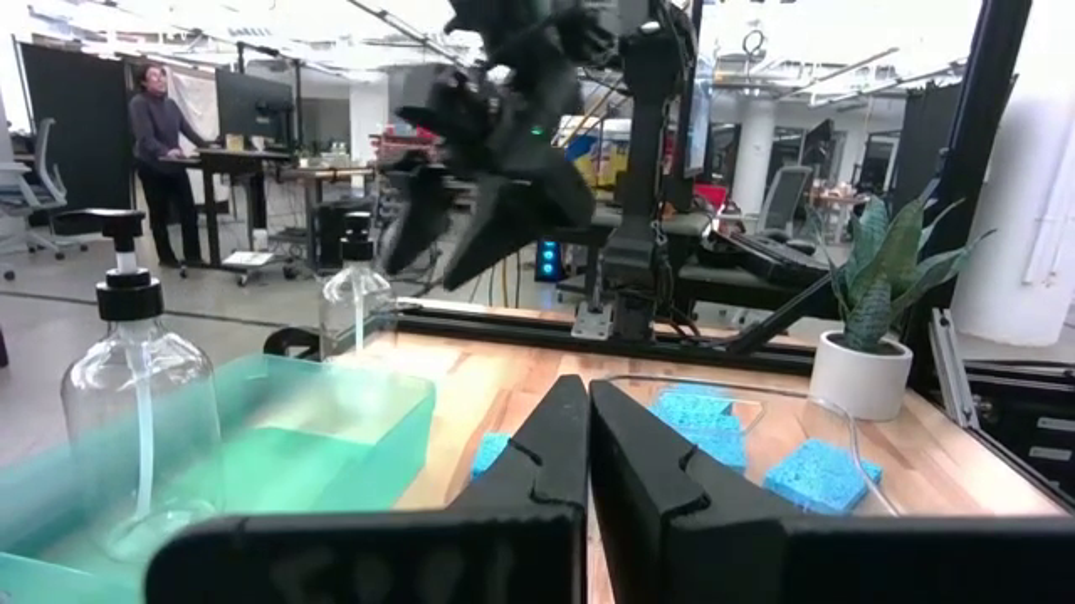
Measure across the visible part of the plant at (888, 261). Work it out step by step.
Actual size ≈ 10.0 cm
Endpoints: (852, 229), (923, 293)
Size in pixels = √((923 - 852)² + (293 - 229)²) = 96 px
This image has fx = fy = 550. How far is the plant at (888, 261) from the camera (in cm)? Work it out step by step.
Depth = focal length · actual size / size in pixels = 550 · 10.0 / 96 = 57.3 cm
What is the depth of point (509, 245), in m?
0.366
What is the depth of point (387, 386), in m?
0.478
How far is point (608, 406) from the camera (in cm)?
9.2
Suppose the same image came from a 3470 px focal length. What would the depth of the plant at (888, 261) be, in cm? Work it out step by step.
Depth = focal length · actual size / size in pixels = 3470 · 10.0 / 96 = 361.5 cm
